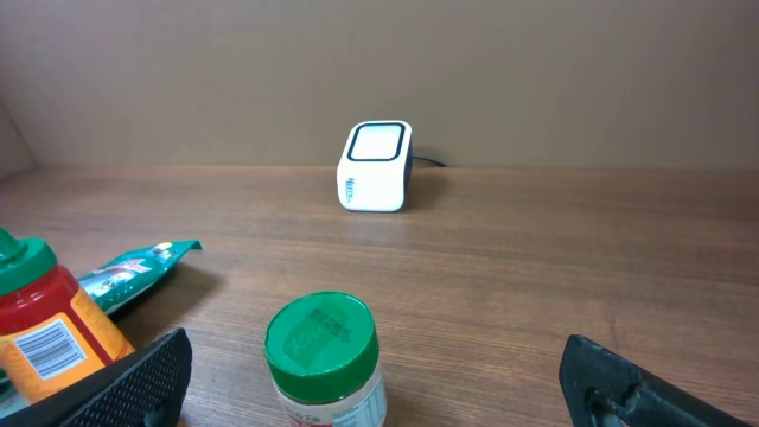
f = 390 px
Counting pixel columns from the left edge, does the barcode at (x=51, y=350) sit in a higher-numbered column than the jar lid at (x=320, y=344)?
no
To push the green packet at (x=125, y=278) closer to the jar lid at (x=320, y=344), which way in the camera image should the gripper shove it, right or left?
right
If this photo were rotated 180 degrees, which would then sit nearer the bottom edge, the jar lid at (x=320, y=344) or the green packet at (x=125, y=278)?
the green packet
I want a half-size crop that includes the barcode at (x=51, y=350). Which half do I discard, right or left?
right
Trimming the image from the top edge downward, which of the jar lid at (x=320, y=344) or the green packet at (x=125, y=278) stays visible longer?
the jar lid
Which would a lidar pulse from the camera bounce back from later: the green packet at (x=125, y=278) or the jar lid at (x=320, y=344)?
the green packet
